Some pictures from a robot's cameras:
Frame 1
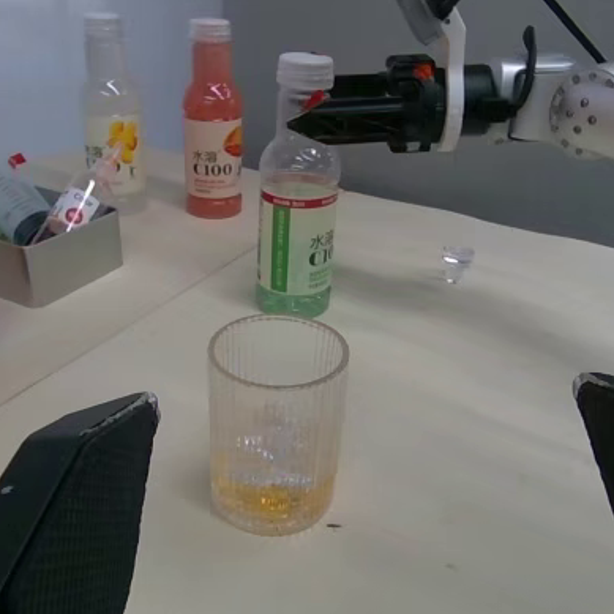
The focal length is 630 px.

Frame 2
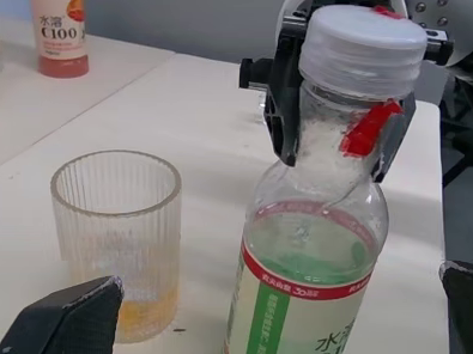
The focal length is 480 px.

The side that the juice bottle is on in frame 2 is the left.
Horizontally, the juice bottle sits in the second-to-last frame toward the left.
